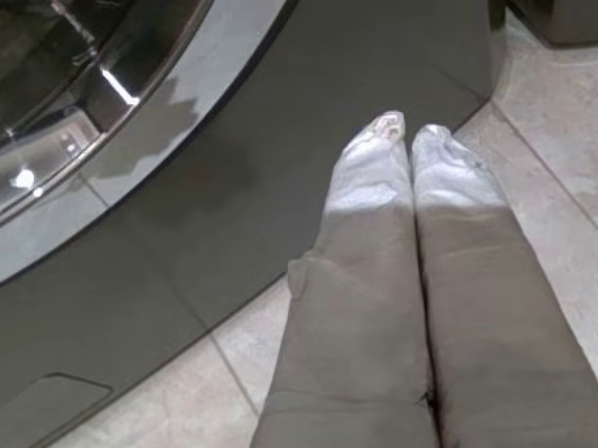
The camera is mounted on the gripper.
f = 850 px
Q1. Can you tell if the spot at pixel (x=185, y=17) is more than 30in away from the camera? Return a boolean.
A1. False

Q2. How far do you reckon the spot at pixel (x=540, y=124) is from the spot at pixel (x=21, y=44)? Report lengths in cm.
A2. Estimated: 53.8cm.

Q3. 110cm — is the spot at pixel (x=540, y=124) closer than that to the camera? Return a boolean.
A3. True

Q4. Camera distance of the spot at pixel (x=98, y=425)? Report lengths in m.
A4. The depth is 0.812m.

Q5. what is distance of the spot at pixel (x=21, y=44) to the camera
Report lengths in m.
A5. The camera is 0.390m from the spot at pixel (x=21, y=44).

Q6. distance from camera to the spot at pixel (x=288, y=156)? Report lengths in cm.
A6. I'd say 60.7cm.

